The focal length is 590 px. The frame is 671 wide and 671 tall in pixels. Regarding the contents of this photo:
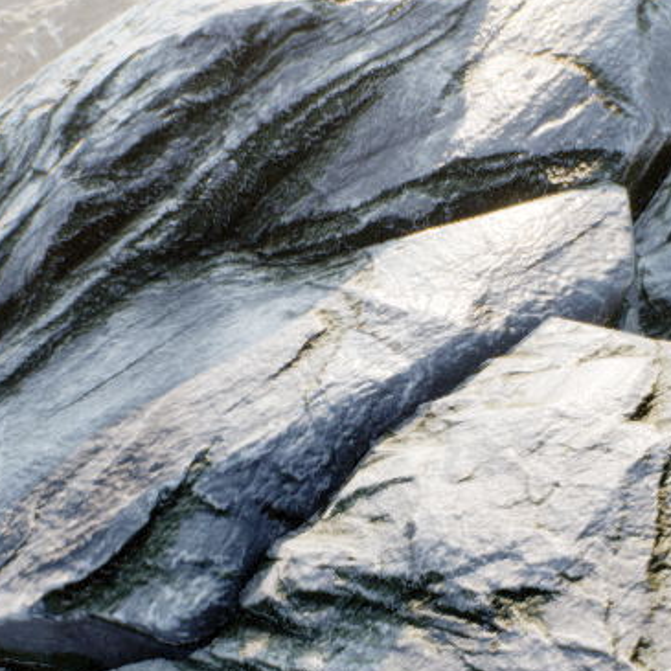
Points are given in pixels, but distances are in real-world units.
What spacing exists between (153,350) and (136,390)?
3.07 ft

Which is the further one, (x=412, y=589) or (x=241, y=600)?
(x=241, y=600)

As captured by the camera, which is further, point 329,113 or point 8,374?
point 329,113

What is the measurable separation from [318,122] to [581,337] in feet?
21.2

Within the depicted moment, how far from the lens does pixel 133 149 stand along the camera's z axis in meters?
10.0

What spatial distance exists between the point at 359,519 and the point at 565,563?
1.85 m

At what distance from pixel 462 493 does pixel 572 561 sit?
3.18 feet

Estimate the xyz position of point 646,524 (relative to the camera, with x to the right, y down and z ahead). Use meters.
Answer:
(1.82, 1.11, 3.19)

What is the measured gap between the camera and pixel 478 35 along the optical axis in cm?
997

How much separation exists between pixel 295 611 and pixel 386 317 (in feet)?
10.9

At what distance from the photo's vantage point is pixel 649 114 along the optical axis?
301 inches

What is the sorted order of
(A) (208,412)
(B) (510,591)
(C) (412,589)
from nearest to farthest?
(B) (510,591), (C) (412,589), (A) (208,412)

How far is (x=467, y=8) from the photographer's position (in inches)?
412

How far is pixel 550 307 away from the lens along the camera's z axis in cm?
572

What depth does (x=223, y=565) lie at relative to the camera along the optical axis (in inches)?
206

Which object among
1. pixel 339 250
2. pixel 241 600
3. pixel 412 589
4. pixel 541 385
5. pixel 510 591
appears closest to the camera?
pixel 510 591

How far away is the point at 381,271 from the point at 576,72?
4.13 metres

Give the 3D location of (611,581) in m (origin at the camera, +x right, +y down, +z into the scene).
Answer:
(1.57, 1.40, 3.08)

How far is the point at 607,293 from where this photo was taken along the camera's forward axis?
5.74 metres

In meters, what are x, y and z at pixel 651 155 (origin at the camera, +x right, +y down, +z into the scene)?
(4.18, -2.33, 7.73)

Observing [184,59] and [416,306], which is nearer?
[416,306]

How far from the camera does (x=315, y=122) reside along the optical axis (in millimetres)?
9892

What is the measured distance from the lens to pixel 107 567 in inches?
212
